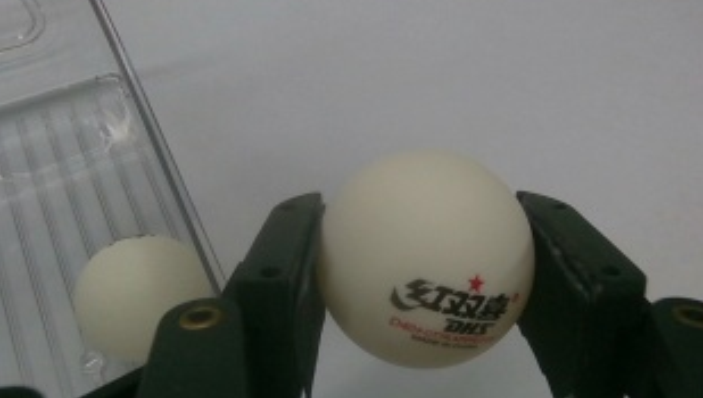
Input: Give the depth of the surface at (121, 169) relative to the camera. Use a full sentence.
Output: The photo places the surface at (121, 169) at a depth of 20.9cm.
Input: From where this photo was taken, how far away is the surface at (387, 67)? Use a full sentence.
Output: Along the camera's viewing axis, the surface at (387, 67) is 24.9cm out.
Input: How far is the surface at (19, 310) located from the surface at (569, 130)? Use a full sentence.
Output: distance from the surface at (19, 310) to the surface at (569, 130) is roughly 24.6cm
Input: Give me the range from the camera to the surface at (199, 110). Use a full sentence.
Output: The distance from the camera to the surface at (199, 110) is 22.7cm.
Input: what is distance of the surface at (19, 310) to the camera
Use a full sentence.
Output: The photo places the surface at (19, 310) at a depth of 18.0cm.
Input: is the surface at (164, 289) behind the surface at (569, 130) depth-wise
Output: No
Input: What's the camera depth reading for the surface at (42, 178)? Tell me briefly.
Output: The surface at (42, 178) appears at a camera distance of 20.4cm.
